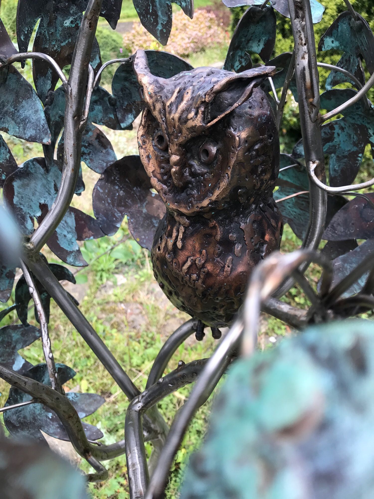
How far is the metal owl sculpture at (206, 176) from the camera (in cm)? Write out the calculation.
Opposite edges: (203, 67), (219, 337)
Physical span ≈ 28.1 cm
Apparent span = √((219 − 203)² + (337 − 67)²) = 270 px
Focal length ≈ 390 px
Distance from the camera = focal length × physical span ÷ apparent span = 390 × 28.1 ÷ 270 = 40.6 cm
